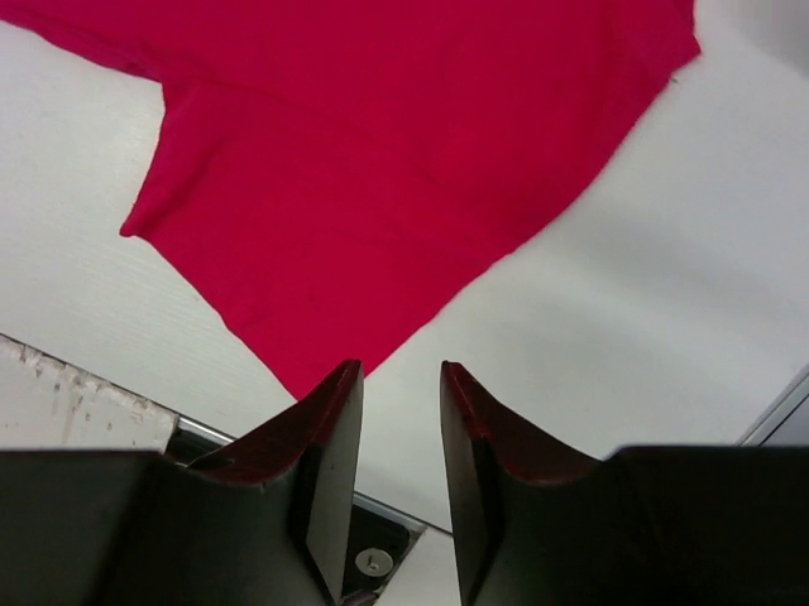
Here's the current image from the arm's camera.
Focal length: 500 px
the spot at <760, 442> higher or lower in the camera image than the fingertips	lower
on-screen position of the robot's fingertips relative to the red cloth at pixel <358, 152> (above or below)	below
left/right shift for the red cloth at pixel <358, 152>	left by 2.5 cm
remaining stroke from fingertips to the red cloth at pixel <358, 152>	16.8 cm
